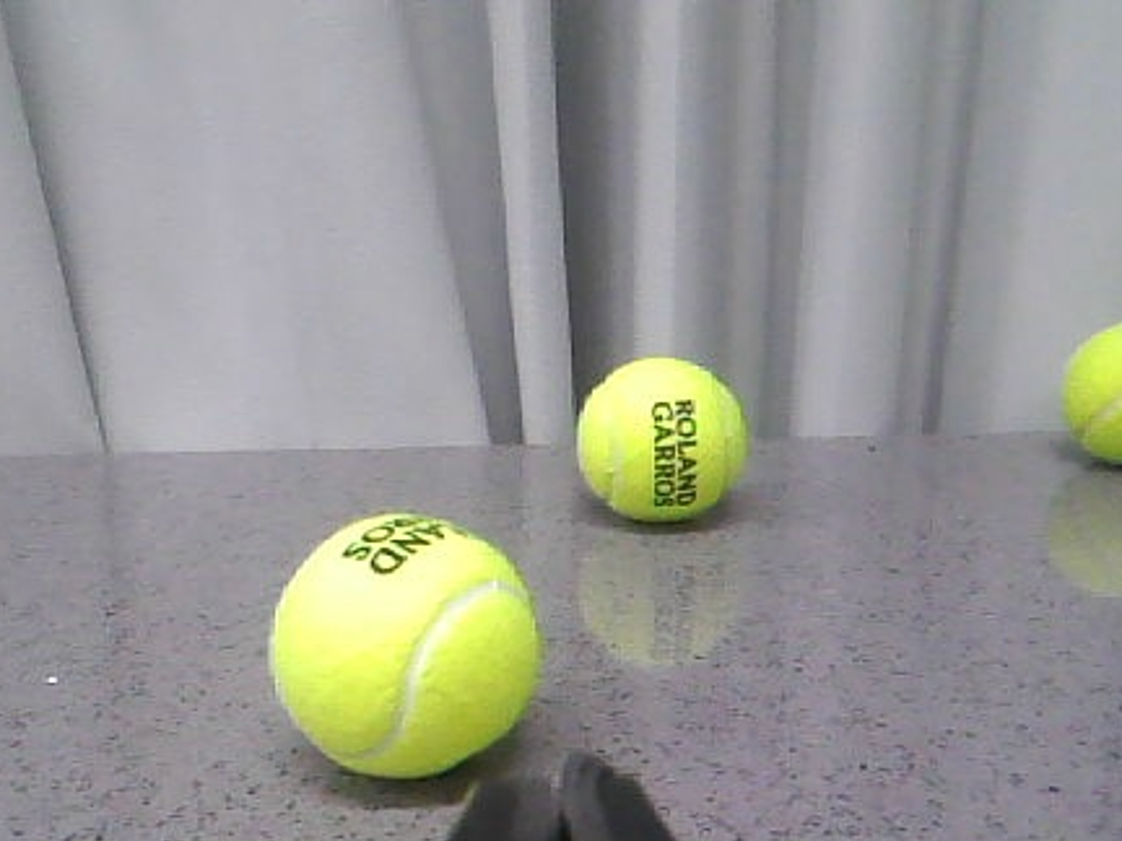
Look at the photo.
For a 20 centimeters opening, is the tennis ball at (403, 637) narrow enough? yes
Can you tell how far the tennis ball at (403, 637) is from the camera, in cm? 30.2
